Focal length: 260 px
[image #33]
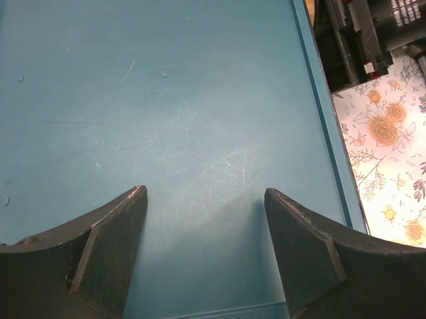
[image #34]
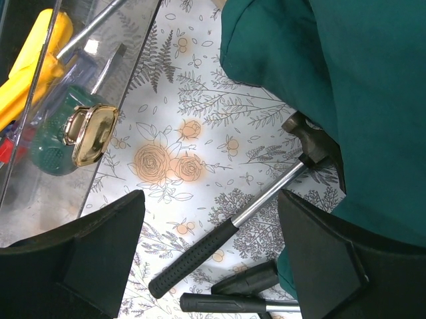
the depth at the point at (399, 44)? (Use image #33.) 24.0 cm
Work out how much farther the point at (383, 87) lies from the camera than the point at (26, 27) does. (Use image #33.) 21.6 cm
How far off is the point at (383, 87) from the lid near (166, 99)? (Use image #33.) 37.7 cm
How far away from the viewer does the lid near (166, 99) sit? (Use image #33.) 16.9 cm
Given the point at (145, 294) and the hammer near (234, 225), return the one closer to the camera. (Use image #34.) the hammer near (234, 225)
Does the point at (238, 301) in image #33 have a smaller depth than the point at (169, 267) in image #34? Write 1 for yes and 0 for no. 1
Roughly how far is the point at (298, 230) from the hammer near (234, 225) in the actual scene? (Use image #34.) 14.2 cm
